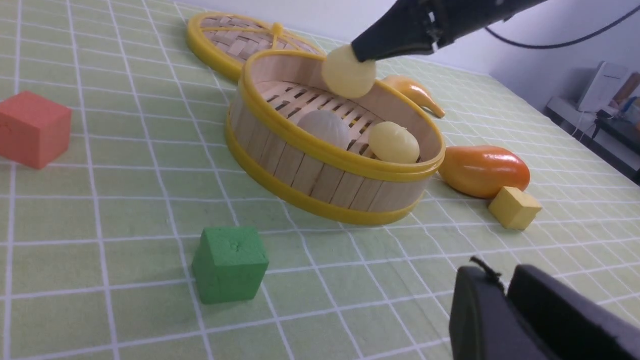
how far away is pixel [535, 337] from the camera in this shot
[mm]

96 millimetres or so.

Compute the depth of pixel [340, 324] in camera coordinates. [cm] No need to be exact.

It's 31 centimetres away.

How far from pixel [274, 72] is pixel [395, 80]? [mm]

That's roughly 238 millimetres.

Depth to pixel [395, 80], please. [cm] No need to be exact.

Its depth is about 68 centimetres.

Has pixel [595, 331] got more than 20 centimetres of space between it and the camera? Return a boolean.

false

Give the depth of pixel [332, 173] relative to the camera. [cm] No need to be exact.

38 centimetres.

